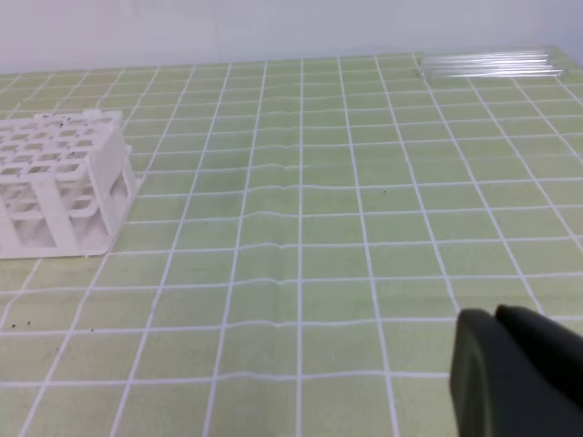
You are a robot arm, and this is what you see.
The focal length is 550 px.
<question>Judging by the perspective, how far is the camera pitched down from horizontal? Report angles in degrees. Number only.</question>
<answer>34</answer>
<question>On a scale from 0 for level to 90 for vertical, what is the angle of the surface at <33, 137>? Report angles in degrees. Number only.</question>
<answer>5</answer>
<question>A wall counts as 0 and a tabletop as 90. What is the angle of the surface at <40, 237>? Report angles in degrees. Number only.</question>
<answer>3</answer>
